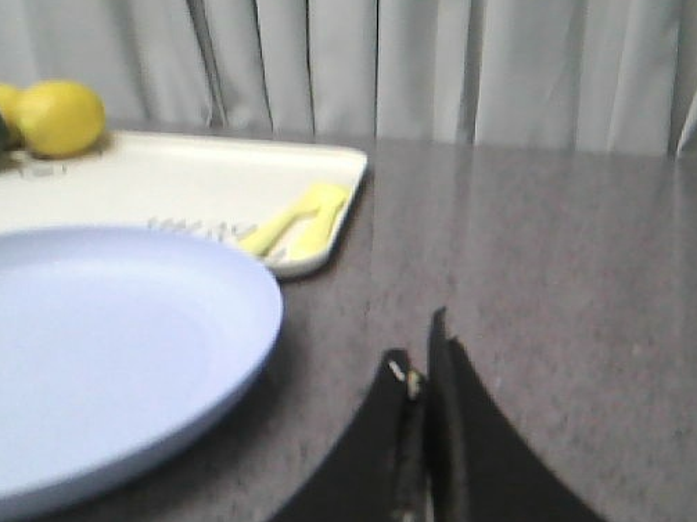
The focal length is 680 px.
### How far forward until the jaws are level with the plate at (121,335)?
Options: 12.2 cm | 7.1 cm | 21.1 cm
21.1 cm

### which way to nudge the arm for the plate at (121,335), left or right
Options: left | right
left

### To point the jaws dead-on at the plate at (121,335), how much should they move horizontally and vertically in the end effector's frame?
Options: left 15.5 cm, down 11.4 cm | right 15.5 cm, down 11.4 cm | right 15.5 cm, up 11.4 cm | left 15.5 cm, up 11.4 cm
left 15.5 cm, down 11.4 cm

